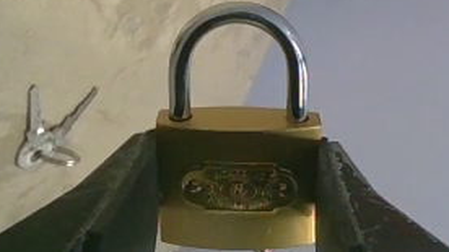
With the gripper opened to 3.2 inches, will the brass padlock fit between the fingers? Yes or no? Yes.
